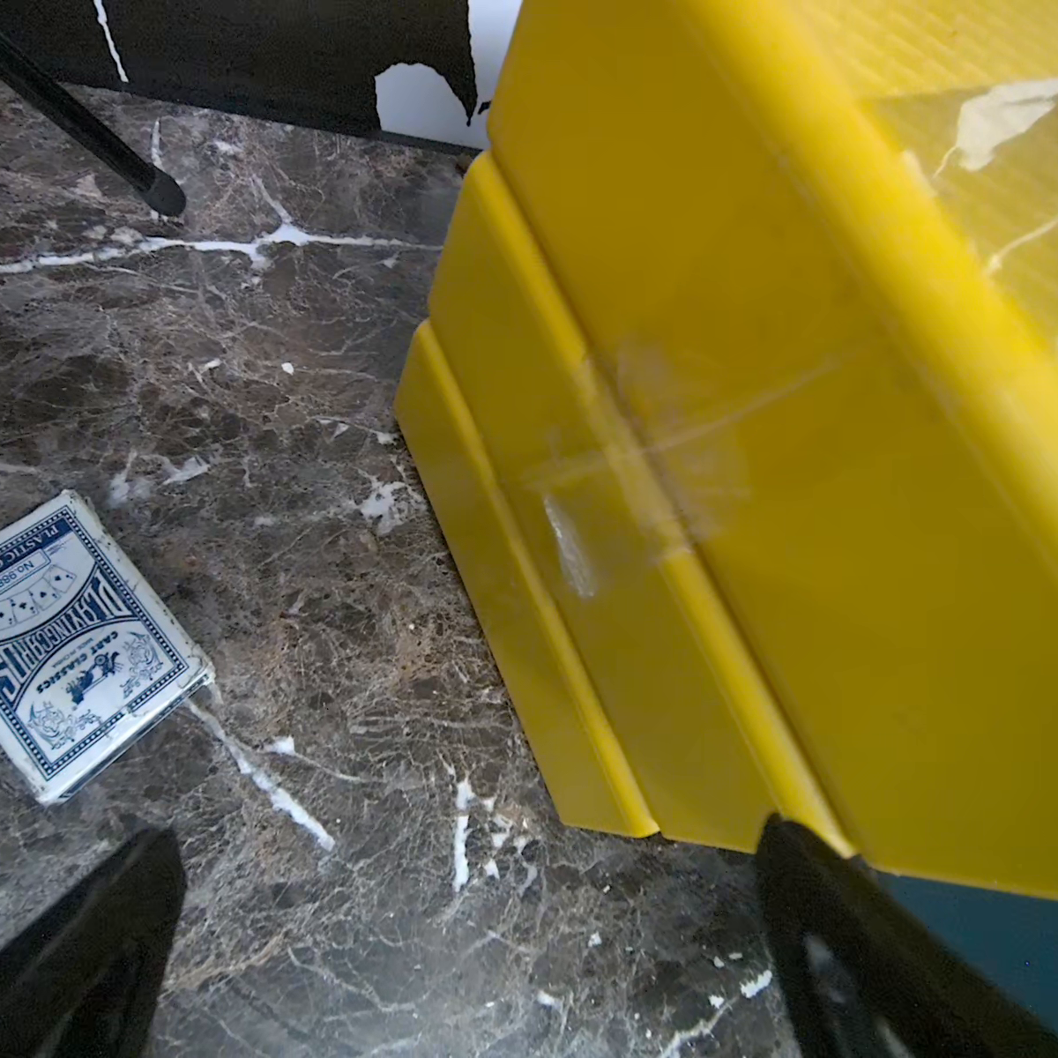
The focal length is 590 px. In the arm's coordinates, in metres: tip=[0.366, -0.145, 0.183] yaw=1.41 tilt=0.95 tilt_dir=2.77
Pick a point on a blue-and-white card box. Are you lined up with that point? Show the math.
Blue-and-white card box: pixel (54, 645)
Spot straight below the gripper: (344, 833)
Offset right in the picture ≈ -0.114 m
Offset up in the picture ≈ 0.058 m
Picture right, in the arm's axes = (cos(yaw), sin(yaw)) = (cos(1.41), sin(1.41)) = (0.160, 0.987)
Picture up, in the arm's axes = (-sin(yaw), cos(yaw)) = (-0.987, 0.160)
Move = offset right × picture right + offset up × picture up = -0.114 × (0.160, 0.987) + 0.058 × (-0.987, 0.160) = (-0.075, -0.103) m
New position = tip + move = (0.366, -0.145) + (-0.075, -0.103) = (0.291, -0.248) m
Distance to move = √((-0.075)² + (-0.103)²) = 0.127 m
Lined up (within 0.02 m)? 0.127 ≥ 0.02, so no
